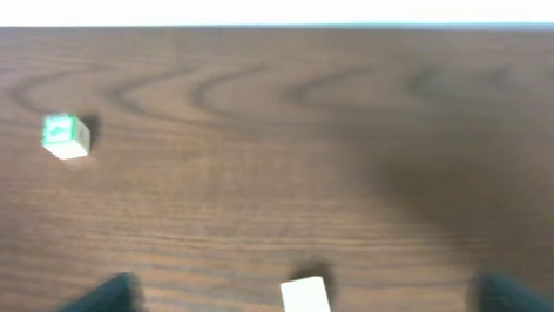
The camera sees the surface at (x=420, y=262) at a depth of 33.0cm.
Out of the surface at (x=291, y=212) and the surface at (x=94, y=302), the one further from the camera is the surface at (x=291, y=212).
The estimated depth of the surface at (x=52, y=165) from the camera is 39.7cm.
Seen from the camera, the surface at (x=7, y=255) lies at a depth of 36.0cm.
The distance between the lens and the surface at (x=520, y=82) is 40.6cm.
A string stretched from the surface at (x=520, y=82) to the surface at (x=7, y=255) would measure 54.6cm.
The vector from the surface at (x=291, y=212) to the surface at (x=52, y=165) has a length of 24.8cm.
